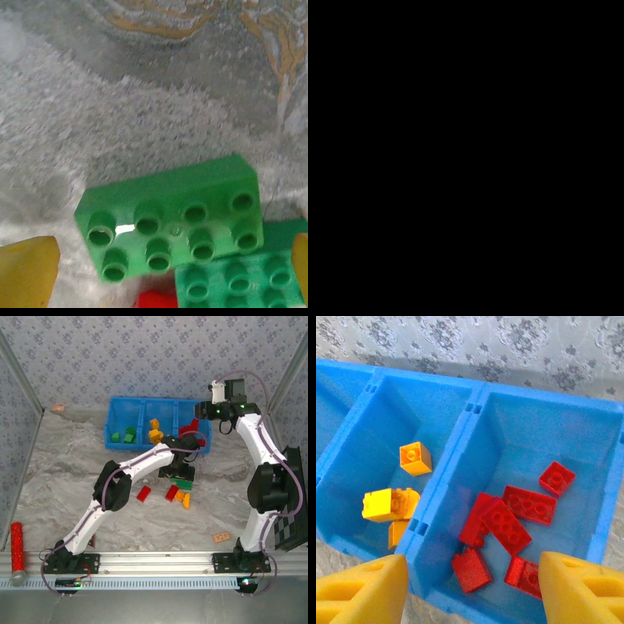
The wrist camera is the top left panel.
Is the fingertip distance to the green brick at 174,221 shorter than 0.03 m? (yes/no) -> yes
